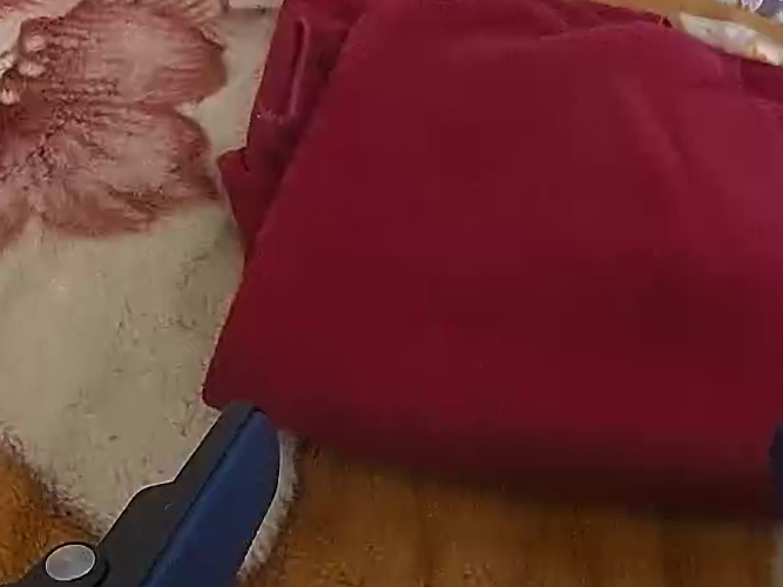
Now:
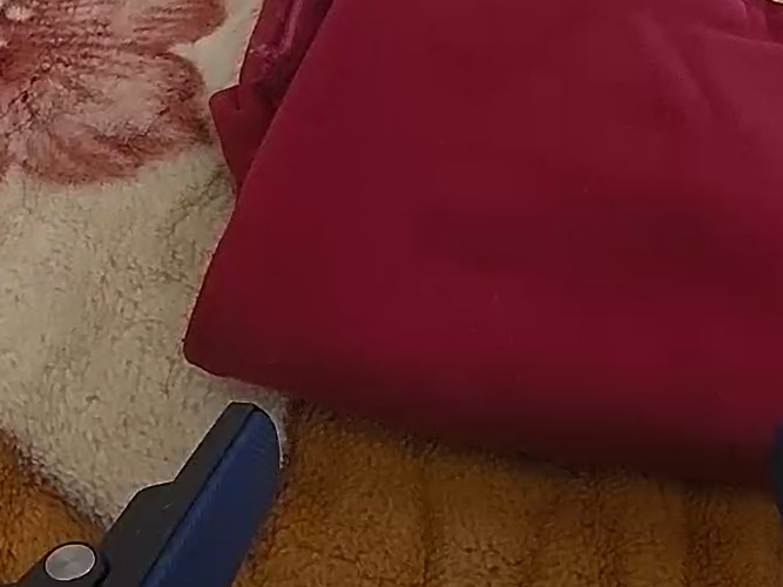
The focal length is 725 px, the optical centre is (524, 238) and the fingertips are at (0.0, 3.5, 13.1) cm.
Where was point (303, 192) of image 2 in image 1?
[310, 250]
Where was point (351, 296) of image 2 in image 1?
[355, 345]
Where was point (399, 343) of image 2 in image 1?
[399, 388]
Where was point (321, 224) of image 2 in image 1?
[327, 280]
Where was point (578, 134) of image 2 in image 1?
[562, 194]
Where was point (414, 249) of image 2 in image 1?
[413, 302]
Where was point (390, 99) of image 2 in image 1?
[388, 163]
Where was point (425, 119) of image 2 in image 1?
[421, 182]
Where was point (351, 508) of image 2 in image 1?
[355, 538]
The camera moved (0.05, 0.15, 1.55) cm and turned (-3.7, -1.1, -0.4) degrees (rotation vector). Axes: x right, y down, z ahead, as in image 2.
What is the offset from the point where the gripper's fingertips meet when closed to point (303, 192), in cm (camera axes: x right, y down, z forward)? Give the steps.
In image 1: (310, 250)
Lens distortion: small
Without the rotation = (310, 250) rotated by (3.7, 1.1, 0.4) degrees = (325, 202)
Parallax in x = 325 − 303 = 22 px
Pixels from centre = 325 − 524 = -199 px
Depth = (focal length × move right − pixels from centre × move ahead) ÷ parallax = (725 × 0.05 − (-199) × 1.55) ÷ 22 = (36.25 − (-308.45)) ÷ 22 = 344.7 ÷ 22 = 15.7 cm
Right of the camera = (x − centre x) × depth ÷ focal length = (303 − 524) × 15.7 ÷ 725 = -4.8 cm
Down from the camera = (y − centre y) × depth ÷ focal length = (192 − 238) × 15.7 ÷ 725 = -1.0 cm
From the fingertips = (right, down, depth) − fingertips = (-4.8, -1.0, 15.7) − (0.0, 3.5, 13.1) = (-4.8, -4.5, 2.6) cm
Between the fingers? no
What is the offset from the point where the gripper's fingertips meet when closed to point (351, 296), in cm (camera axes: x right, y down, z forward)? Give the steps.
In image 1: (355, 345)
Lens distortion: small
Without the rotation = (355, 345) rotated by (3.7, 1.1, 0.4) degrees = (370, 296)
Parallax in x = 370 − 351 = 19 px
Pixels from centre = 370 − 524 = -154 px
Depth = (focal length × move right − pixels from centre × move ahead) ÷ parallax = (725 × 0.05 − (-154) × 1.55) ÷ 19 = (36.25 − (-238.7)) ÷ 19 = 274.95 ÷ 19 = 14.5 cm
Right of the camera = (x − centre x) × depth ÷ focal length = (351 − 524) × 14.5 ÷ 725 = -3.5 cm
Down from the camera = (y − centre y) × depth ÷ focal length = (296 − 238) × 14.5 ÷ 725 = 1.2 cm
From the fingertips = (right, down, depth) − fingertips = (-3.5, 1.2, 14.5) − (0.0, 3.5, 13.1) = (-3.5, -2.3, 1.4) cm
Between the fingers? no
